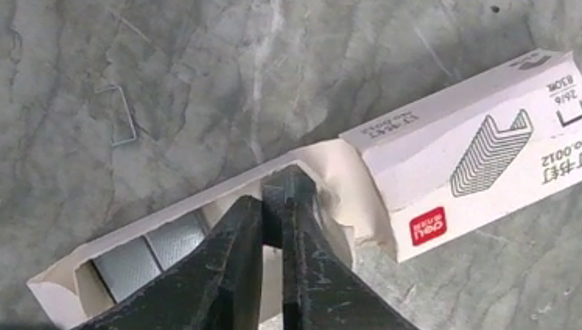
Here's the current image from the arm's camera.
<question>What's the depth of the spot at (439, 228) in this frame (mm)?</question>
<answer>approx. 145 millimetres</answer>
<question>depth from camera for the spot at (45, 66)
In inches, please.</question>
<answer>approx. 6 inches</answer>
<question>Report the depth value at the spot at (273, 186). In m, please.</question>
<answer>approx. 0.15 metres</answer>
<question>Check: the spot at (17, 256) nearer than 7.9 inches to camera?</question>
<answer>yep</answer>
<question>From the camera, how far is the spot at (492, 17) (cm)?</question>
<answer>approx. 16 centimetres</answer>
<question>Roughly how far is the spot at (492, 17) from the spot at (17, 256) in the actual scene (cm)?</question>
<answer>approx. 12 centimetres</answer>
